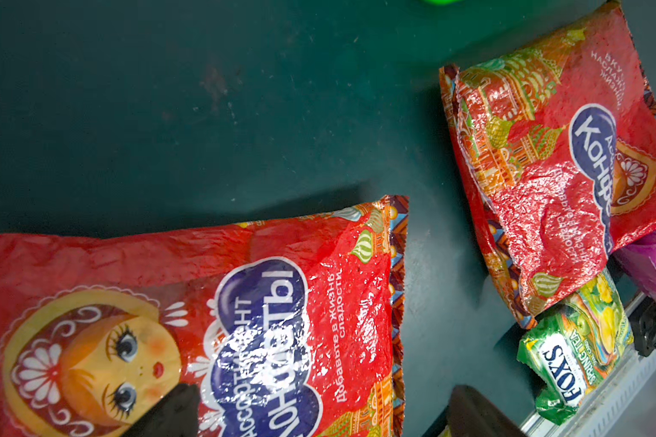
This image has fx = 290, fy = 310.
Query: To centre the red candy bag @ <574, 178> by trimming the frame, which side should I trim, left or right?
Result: Left.
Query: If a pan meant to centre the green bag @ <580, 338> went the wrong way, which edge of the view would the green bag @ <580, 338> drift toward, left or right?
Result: Right.
